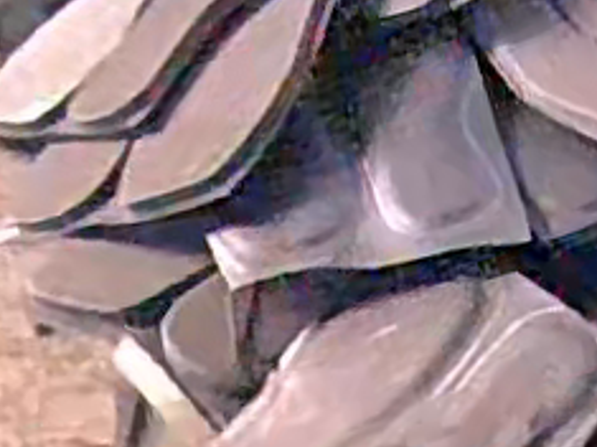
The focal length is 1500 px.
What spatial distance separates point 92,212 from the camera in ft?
2.719

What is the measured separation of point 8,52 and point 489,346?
1.416 feet

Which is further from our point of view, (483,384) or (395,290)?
(395,290)

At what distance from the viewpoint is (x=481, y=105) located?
85.7 centimetres

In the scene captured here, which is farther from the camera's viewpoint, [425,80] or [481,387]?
[425,80]

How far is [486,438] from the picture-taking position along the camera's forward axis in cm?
70.3

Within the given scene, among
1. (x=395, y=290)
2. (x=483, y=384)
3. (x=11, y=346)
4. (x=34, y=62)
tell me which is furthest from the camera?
(x=34, y=62)

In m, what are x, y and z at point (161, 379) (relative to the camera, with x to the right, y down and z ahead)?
(-0.071, 0.081, 0.789)

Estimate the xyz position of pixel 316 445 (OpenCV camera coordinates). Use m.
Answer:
(0.009, 0.109, 0.733)

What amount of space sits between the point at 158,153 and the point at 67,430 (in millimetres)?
160

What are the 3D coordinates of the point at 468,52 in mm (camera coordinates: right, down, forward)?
(102, -103, 895)

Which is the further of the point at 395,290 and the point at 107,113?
the point at 107,113

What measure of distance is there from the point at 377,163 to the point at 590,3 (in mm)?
205

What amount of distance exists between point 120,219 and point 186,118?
83 mm

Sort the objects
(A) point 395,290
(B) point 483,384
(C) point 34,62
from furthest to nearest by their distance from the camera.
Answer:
1. (C) point 34,62
2. (A) point 395,290
3. (B) point 483,384

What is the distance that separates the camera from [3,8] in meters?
1.029

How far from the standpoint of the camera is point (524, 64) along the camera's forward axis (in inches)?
34.71

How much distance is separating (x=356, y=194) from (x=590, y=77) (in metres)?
0.163

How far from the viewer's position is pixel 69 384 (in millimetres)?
843

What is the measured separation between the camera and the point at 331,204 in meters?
0.811

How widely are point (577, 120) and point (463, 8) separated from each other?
5.19 inches

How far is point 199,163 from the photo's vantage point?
835 millimetres

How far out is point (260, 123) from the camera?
0.848 metres
